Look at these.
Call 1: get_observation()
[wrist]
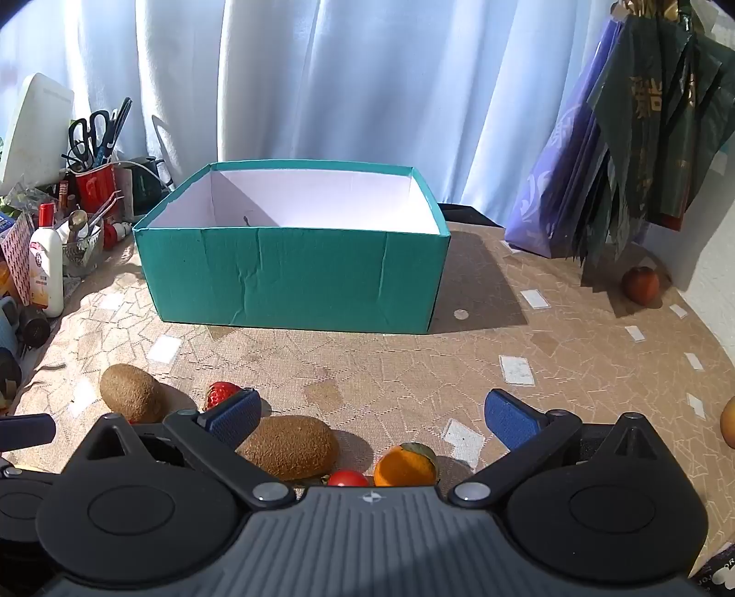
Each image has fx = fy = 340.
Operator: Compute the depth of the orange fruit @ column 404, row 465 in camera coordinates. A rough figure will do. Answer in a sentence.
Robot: The depth is 19 centimetres.
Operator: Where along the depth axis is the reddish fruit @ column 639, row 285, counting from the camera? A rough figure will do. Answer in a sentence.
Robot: It's about 42 centimetres away.
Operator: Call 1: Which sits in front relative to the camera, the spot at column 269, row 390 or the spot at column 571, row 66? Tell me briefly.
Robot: The spot at column 269, row 390, it seems.
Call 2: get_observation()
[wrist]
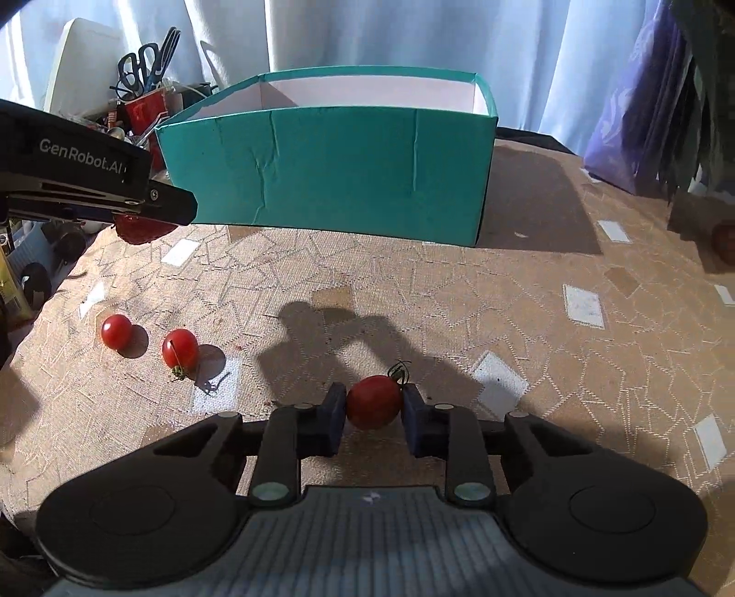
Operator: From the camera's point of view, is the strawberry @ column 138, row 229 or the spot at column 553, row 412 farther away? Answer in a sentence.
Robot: That would be the spot at column 553, row 412.
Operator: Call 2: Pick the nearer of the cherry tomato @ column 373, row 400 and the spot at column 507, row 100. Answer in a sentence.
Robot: Pretty sure it's the cherry tomato @ column 373, row 400.
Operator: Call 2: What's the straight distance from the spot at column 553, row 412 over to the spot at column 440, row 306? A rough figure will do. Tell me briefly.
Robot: Approximately 10 centimetres.
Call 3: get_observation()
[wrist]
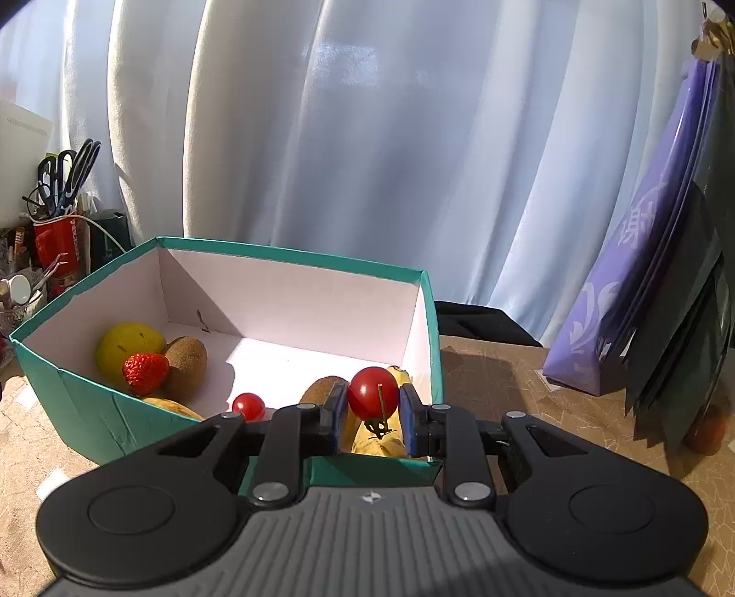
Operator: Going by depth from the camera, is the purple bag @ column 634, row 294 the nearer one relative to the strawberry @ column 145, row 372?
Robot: No.
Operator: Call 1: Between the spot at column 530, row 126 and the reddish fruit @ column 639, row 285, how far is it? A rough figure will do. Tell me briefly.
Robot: Around 35 centimetres.
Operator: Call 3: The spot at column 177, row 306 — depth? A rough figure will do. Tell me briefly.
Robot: Looks like 35 centimetres.
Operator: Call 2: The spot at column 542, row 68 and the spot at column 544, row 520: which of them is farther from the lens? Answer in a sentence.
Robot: The spot at column 542, row 68 is farther.
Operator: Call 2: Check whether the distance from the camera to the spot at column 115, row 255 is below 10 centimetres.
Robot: No.
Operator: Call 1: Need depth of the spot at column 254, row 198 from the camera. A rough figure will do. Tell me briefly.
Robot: About 45 centimetres.
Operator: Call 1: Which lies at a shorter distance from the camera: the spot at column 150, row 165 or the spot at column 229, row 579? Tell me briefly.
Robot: The spot at column 229, row 579, it seems.
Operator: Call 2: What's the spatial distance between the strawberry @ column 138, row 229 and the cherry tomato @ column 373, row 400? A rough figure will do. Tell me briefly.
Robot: 15 centimetres
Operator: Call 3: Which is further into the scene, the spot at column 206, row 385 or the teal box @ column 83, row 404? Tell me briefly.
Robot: The spot at column 206, row 385, I'd say.
